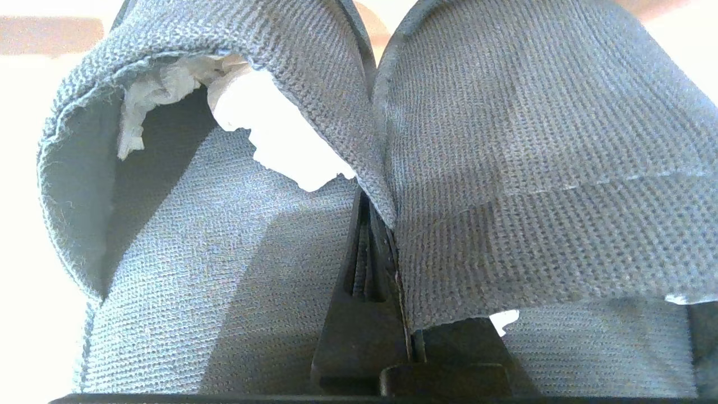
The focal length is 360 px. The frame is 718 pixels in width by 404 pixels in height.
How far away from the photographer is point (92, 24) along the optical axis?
0.955 feet

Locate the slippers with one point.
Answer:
[504, 169]
